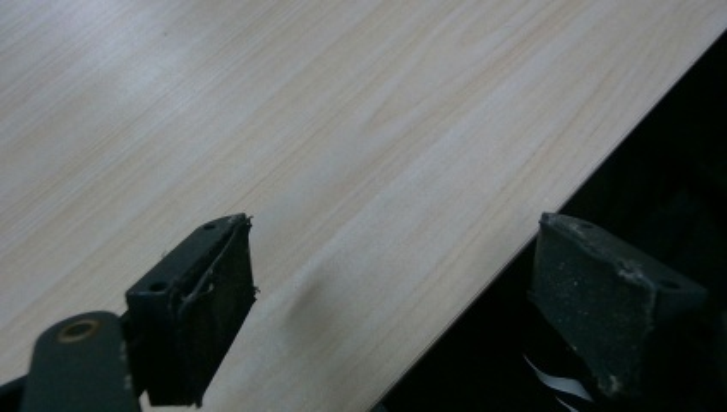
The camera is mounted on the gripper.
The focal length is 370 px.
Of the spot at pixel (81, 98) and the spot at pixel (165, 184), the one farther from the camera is the spot at pixel (81, 98).
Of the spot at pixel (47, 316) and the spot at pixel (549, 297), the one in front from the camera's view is the spot at pixel (549, 297).
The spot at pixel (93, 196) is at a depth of 14.7 cm.
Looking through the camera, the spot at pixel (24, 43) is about 19.8 cm away.
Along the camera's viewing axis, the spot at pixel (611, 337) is 6.7 cm out.
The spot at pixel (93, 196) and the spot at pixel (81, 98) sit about 5.8 cm from each other.
